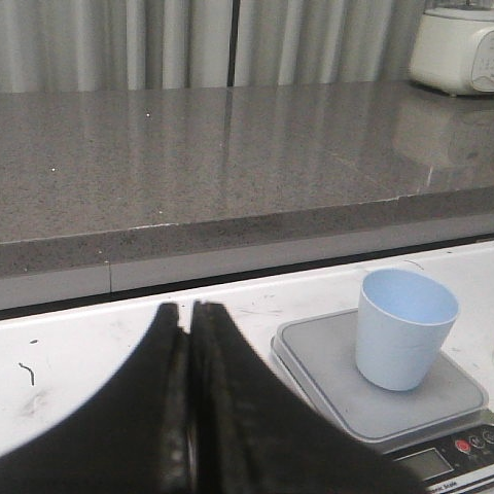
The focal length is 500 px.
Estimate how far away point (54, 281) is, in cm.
56.5
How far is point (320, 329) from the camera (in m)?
0.501
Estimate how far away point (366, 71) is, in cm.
131.5
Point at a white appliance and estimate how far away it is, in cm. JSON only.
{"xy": [468, 41], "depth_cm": 109.7}
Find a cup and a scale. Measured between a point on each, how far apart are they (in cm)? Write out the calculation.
Cup: at (389, 345), depth ≈ 40.5 cm
Scale: at (436, 427), depth ≈ 40.9 cm
Difference across the image ≈ 7.7 cm
Depth difference = 40.9 − 40.5 = 0.4 cm
Straight-line distance = √(difference across the image² + depth difference²) = √(7.7² + 0.4²) = 7.7 cm
